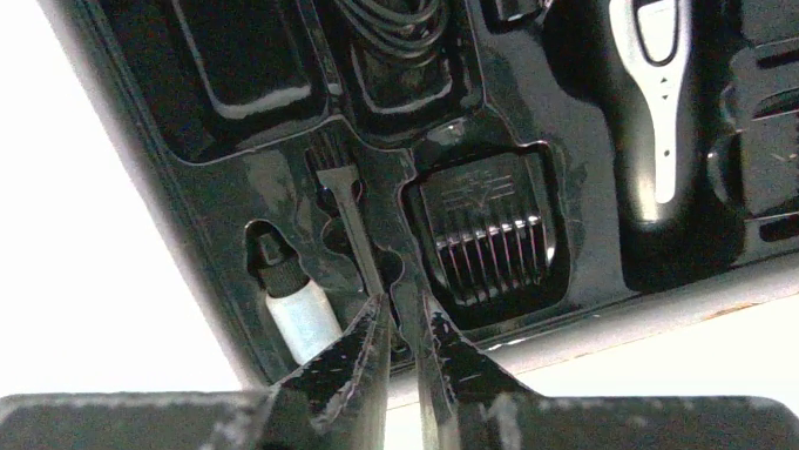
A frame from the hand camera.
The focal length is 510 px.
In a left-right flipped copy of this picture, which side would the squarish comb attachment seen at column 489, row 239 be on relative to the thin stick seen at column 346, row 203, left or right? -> Left
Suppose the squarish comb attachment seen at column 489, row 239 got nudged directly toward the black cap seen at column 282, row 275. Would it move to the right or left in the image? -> Left
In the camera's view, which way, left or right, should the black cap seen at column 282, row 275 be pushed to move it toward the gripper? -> Right
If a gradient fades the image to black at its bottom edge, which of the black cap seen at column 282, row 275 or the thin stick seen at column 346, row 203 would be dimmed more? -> The black cap
